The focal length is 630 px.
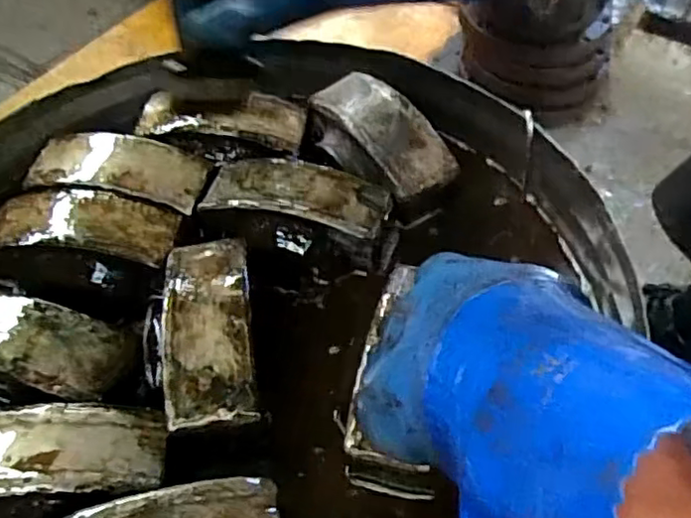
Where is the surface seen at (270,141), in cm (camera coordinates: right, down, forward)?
(-6.9, -10.8, 57.9)

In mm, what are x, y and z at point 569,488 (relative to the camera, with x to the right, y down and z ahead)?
(60, 62, 170)

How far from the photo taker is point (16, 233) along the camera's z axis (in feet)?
1.67

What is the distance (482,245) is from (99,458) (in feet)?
1.14

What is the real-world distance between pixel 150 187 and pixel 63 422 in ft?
0.70

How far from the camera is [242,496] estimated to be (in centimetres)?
37.3

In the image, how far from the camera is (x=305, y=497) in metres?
0.42

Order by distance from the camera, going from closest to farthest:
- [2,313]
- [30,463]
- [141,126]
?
[30,463]
[2,313]
[141,126]

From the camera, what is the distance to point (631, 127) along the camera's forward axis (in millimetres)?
1150

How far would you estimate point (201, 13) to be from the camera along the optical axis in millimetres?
398

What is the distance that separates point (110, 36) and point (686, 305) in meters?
1.33

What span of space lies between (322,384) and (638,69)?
1.03 m

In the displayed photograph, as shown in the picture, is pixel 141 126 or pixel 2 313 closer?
pixel 2 313

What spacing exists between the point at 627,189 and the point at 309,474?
83.2cm

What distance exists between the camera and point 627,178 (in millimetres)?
1063

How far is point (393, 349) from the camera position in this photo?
281 millimetres

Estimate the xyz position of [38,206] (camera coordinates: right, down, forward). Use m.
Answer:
(-0.255, -0.043, 0.523)

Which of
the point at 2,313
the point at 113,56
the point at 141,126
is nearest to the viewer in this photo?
the point at 2,313

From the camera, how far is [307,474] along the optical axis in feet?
1.43

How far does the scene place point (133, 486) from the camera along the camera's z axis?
1.272 ft

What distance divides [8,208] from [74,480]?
0.27 meters

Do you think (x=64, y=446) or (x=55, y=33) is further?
(x=55, y=33)

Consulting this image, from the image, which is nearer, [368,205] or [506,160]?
[368,205]
